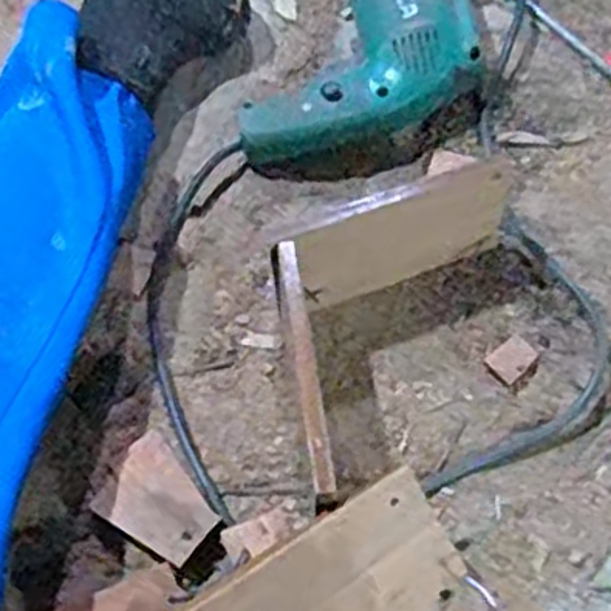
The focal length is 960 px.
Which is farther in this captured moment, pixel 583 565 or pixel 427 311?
pixel 427 311

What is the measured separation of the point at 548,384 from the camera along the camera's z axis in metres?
0.582

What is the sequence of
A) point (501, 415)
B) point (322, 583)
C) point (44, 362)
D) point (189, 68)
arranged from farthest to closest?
point (189, 68) > point (501, 415) > point (44, 362) > point (322, 583)

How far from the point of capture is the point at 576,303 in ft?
1.993

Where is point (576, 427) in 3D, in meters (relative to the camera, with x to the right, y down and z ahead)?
(0.160, 0.072, 0.565)

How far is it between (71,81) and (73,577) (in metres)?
0.302

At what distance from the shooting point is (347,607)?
0.457 meters

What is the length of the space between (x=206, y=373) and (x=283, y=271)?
9.8 cm

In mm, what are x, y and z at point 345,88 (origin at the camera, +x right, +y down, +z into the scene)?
(28, -150, 660)

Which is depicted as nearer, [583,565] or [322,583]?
[322,583]

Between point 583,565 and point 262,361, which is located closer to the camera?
point 583,565

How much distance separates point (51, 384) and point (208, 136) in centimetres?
25.2

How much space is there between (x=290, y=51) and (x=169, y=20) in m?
0.101

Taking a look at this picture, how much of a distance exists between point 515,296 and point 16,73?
0.354 m

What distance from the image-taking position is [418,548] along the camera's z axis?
0.474 m

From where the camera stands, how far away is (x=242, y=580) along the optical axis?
43.7cm

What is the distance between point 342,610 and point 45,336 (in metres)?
0.218

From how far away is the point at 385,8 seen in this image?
671 mm

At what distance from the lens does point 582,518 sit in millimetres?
536

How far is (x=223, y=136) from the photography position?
0.692m

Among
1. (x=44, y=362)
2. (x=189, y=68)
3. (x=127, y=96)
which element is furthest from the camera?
(x=189, y=68)

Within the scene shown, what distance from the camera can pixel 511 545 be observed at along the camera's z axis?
53.1cm

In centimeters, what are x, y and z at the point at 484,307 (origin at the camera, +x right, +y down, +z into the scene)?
(11.5, 0.1, 61.1)
